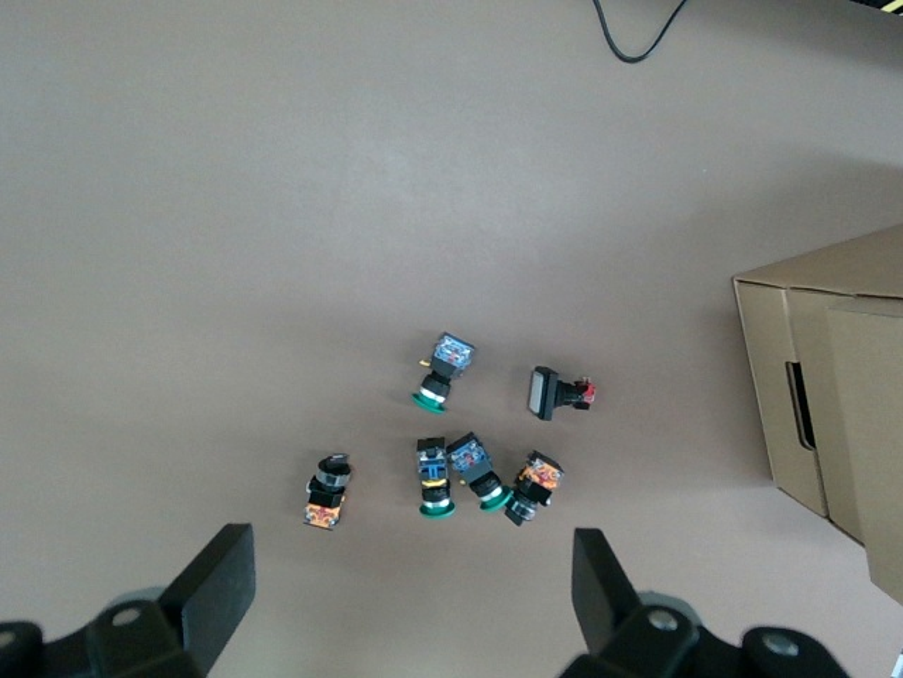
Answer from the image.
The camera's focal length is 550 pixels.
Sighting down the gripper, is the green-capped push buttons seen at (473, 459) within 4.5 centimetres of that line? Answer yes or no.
no
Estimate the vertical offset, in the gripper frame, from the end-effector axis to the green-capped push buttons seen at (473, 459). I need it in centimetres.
Shift 10.6 centimetres down.
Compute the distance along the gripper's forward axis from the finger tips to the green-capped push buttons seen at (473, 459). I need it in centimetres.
Around 38.3 centimetres to go.
